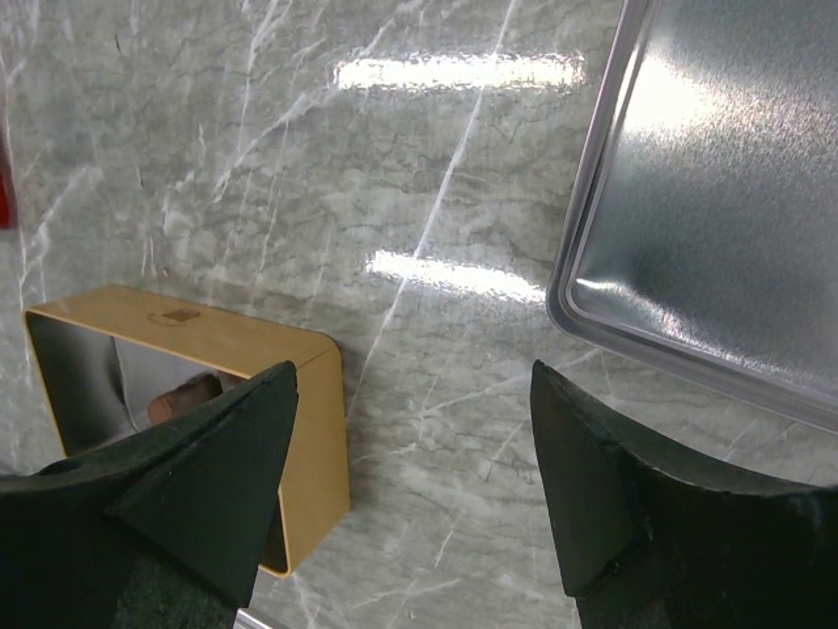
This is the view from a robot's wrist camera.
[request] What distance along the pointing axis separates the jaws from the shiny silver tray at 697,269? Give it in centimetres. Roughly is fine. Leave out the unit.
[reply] 4
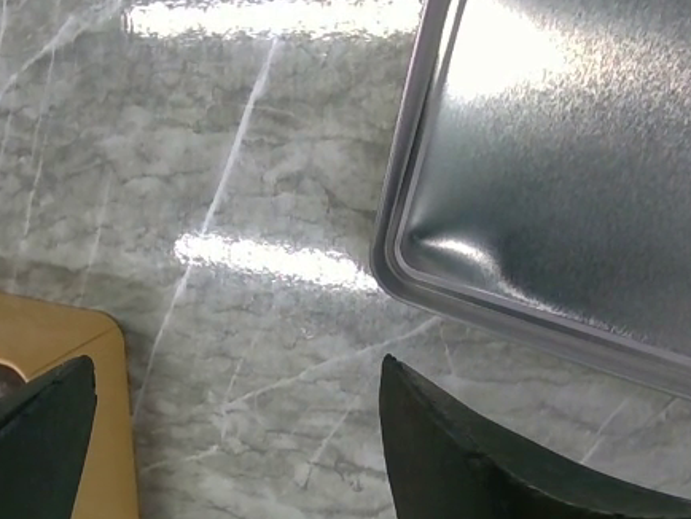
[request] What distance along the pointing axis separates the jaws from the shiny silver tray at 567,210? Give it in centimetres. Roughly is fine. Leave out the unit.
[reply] 4
